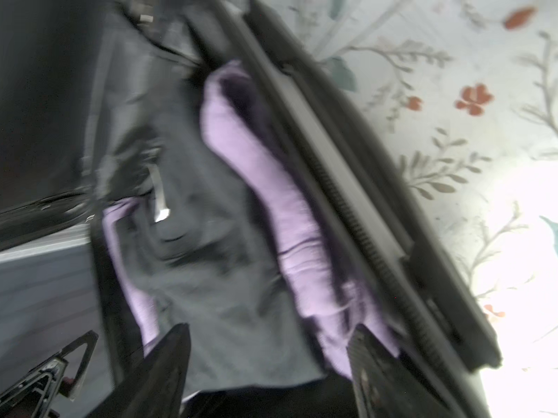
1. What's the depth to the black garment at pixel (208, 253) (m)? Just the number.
0.193
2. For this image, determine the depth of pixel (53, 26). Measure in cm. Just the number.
17.1
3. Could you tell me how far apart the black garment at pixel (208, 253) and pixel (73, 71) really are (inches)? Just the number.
8.1
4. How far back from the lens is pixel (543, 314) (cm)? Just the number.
14.0
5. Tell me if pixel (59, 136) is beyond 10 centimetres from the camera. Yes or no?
Yes.
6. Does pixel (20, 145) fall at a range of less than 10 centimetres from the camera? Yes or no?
No.
